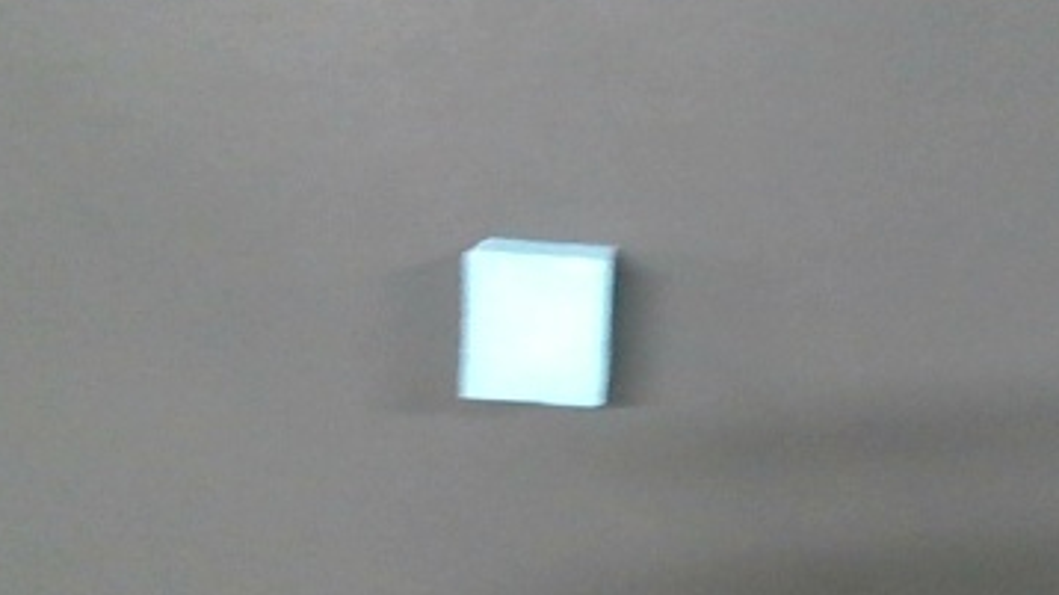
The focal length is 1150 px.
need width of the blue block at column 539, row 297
6.2 cm
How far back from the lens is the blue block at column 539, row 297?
47.4 cm
